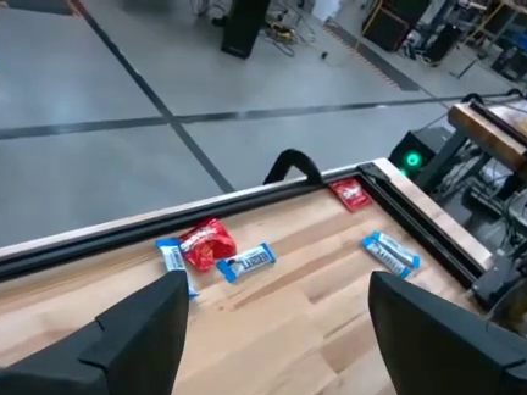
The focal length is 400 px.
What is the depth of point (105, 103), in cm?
226.3
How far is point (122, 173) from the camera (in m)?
1.891
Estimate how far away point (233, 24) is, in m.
3.357
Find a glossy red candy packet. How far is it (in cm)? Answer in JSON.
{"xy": [209, 244], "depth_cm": 54.1}
